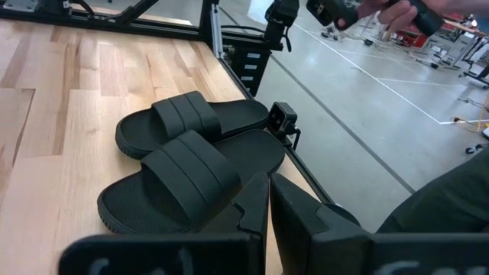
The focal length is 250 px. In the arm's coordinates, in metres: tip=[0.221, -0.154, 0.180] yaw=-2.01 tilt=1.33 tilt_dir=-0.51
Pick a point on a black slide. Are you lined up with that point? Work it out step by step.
Black slide: pixel (180, 114)
Where the gripper would land if lowered straight down: below the image
Gap right in the image ≈ -0.073 m
Gap up in the image ≈ 0.221 m
Image right, in the arm's axes = (cos(yaw), sin(yaw)) = (cos(-2.01), sin(-2.01)) = (-0.425, -0.905)
Image up, in the arm's axes = (-sin(yaw), cos(yaw)) = (0.905, -0.425)
Move = gap right × image right + gap up × image up = -0.073 × (-0.425, -0.905) + 0.221 × (0.905, -0.425) = (0.231, -0.028) m
Goal = tip + move = (0.221, -0.154) + (0.231, -0.028) = (0.452, -0.182) m
Distance to move = √(0.231² + (-0.028)²) = 0.233 m
Lined up (within 0.02 m)? 0.233 ≥ 0.02, so no
